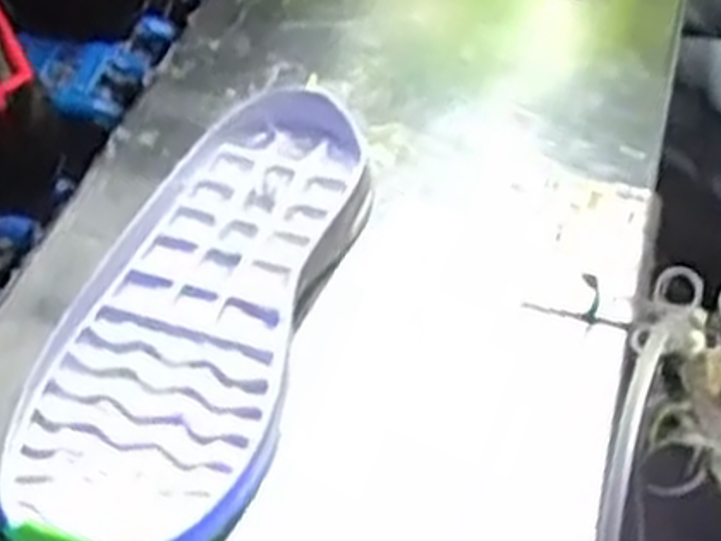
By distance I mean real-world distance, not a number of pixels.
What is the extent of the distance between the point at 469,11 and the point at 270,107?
0.16m

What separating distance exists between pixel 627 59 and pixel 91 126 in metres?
0.27

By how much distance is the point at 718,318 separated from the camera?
590mm

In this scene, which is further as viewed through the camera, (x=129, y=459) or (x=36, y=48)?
(x=36, y=48)

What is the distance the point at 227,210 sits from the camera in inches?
21.84

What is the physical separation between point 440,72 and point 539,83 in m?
0.05

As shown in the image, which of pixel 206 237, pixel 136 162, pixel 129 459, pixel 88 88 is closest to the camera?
pixel 129 459

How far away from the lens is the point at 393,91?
2.116ft

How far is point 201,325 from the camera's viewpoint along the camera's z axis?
510mm

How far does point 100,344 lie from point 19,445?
5.1cm

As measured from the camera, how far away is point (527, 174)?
0.60 metres

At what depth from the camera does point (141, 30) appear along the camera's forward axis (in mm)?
742

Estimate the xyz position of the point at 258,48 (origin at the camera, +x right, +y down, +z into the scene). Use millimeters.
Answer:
(-50, -108, 658)

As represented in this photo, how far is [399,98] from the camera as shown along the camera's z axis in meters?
0.64

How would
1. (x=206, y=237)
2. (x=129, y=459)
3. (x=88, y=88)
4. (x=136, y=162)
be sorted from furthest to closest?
(x=88, y=88), (x=136, y=162), (x=206, y=237), (x=129, y=459)

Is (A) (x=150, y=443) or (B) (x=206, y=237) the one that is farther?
(B) (x=206, y=237)

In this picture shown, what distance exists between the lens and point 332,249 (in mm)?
548

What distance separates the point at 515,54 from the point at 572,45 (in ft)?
0.09

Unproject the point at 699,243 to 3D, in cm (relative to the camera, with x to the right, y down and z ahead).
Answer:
(23.1, -1.9, 91.6)

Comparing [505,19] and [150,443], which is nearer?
[150,443]

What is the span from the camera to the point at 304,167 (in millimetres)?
577

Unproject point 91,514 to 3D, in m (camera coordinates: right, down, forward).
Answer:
(-0.086, 0.078, 0.444)

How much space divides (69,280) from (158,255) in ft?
0.12
